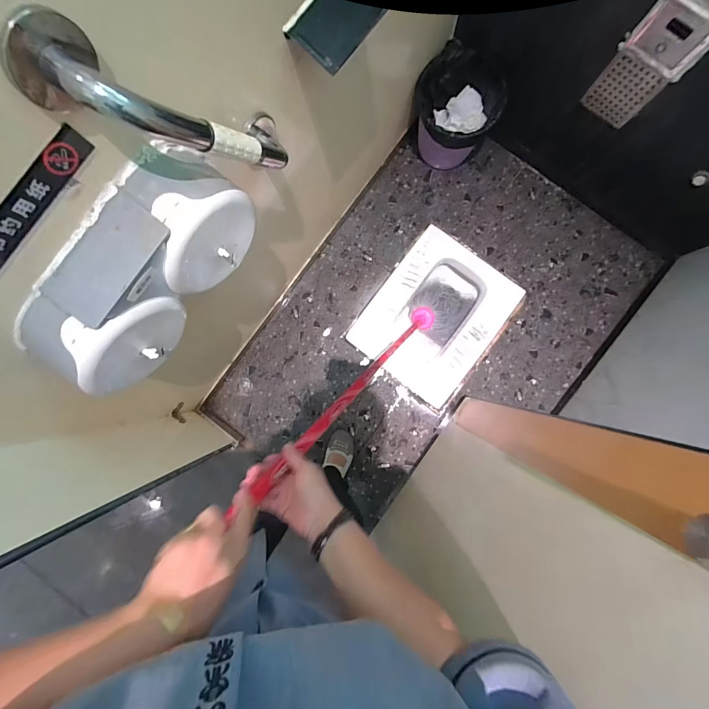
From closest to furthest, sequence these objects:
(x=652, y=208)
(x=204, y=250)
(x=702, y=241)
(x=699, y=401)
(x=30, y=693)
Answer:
(x=30, y=693) → (x=204, y=250) → (x=699, y=401) → (x=702, y=241) → (x=652, y=208)

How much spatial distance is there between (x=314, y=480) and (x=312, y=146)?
2.256 ft

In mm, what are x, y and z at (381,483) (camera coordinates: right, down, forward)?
(91, 427, 1157)

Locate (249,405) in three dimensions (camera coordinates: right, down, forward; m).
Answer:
(-0.355, 0.172, 1.185)

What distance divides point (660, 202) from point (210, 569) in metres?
1.532

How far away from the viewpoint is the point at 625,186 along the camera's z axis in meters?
1.207

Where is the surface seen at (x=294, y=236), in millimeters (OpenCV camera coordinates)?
(-165, -324, 958)

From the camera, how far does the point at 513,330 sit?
115.9cm

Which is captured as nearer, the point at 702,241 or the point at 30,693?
the point at 30,693

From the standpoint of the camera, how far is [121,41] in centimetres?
44.1

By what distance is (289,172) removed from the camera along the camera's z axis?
2.429ft

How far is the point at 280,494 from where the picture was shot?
1.509ft

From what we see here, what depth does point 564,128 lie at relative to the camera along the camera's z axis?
95.5cm

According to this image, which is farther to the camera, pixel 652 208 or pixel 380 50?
pixel 652 208

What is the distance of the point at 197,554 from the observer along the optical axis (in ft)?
1.004

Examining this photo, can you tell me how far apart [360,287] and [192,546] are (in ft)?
3.190

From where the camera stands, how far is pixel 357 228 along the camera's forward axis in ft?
3.921

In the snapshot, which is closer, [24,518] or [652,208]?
[24,518]

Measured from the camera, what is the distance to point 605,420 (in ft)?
2.976

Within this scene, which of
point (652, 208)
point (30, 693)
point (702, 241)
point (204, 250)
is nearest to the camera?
point (30, 693)

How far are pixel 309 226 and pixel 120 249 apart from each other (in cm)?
63.6

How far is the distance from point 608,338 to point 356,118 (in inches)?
39.66

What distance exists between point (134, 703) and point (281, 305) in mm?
1072
